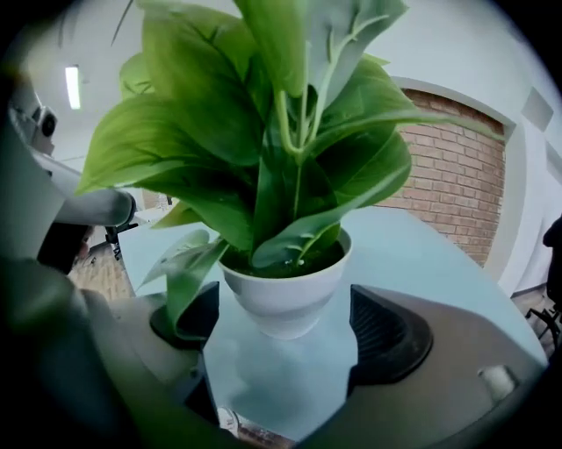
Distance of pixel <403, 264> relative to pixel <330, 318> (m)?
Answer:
0.177 metres
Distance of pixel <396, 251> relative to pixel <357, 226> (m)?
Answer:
0.151 metres
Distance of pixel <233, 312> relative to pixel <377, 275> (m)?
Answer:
0.209 metres
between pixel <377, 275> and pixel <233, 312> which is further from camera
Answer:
pixel <377, 275>
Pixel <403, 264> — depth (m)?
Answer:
0.182 metres
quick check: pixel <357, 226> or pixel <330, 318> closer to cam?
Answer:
pixel <330, 318>
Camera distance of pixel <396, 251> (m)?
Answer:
0.222 metres
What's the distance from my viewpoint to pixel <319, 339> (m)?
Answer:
0.100 metres
